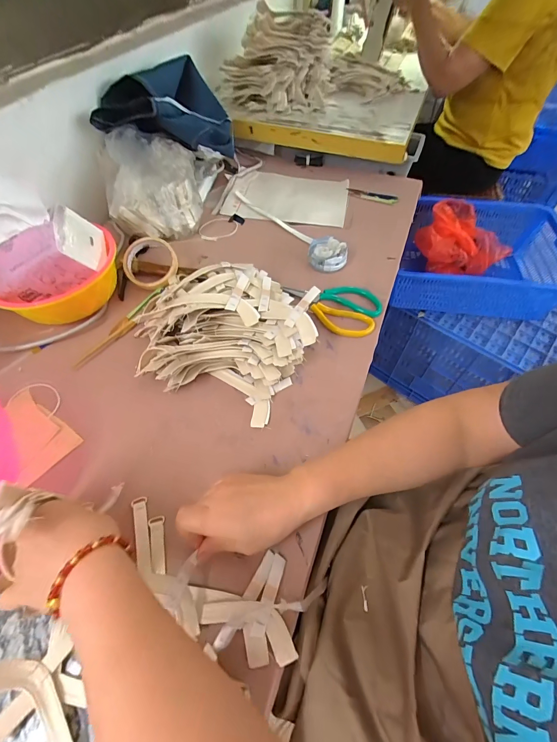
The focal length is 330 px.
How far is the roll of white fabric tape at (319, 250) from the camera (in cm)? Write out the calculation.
Edge pixels: (235, 196), (348, 251)
Real size: about 25.3 cm
Size in the image = sqrt((348 - 235)^2 + (251 - 196)^2) = 126 px
Distance from the camera = focal length * real size / size in the image = 330 * 25.3 / 126 = 66.3 cm
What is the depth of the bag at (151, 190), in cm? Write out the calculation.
Edge pixels: (101, 170), (218, 170)
Real size: about 21.5 cm
Size in the image = 218 - 101 = 117 px
Distance from the camera = focal length * real size / size in the image = 330 * 21.5 / 117 = 60.6 cm
